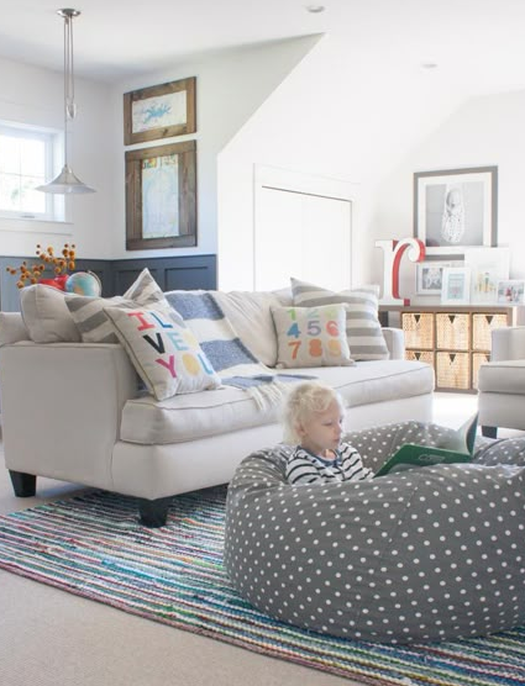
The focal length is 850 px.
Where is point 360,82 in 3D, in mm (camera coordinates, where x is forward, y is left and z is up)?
(6322, -725, 1940)

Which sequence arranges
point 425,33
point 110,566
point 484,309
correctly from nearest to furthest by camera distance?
point 110,566 < point 425,33 < point 484,309

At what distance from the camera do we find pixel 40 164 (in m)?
6.40

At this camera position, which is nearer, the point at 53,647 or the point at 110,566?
the point at 53,647

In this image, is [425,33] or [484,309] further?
[484,309]

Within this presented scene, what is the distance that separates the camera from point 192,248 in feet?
20.4

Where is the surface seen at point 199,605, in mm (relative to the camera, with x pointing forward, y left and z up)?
(2154, 161, -672)

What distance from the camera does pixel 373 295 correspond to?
482 centimetres

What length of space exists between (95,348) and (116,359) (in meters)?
0.11

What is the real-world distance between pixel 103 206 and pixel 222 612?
5.02m

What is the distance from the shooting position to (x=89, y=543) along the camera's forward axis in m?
2.69

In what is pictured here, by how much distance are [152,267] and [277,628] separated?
187 inches

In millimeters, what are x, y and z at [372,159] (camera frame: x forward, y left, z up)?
(7435, -961, 1604)

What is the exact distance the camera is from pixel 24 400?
334 centimetres

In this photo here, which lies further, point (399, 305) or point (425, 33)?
point (399, 305)

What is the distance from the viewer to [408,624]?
1854 millimetres

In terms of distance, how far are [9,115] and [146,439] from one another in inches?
155

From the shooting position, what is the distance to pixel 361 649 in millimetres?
1873

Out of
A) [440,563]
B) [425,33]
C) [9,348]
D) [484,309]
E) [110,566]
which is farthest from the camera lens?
[484,309]

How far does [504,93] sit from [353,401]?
4.40 m

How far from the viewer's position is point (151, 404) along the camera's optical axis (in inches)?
114

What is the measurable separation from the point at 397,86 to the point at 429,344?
209cm

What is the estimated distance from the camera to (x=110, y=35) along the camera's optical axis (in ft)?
18.2
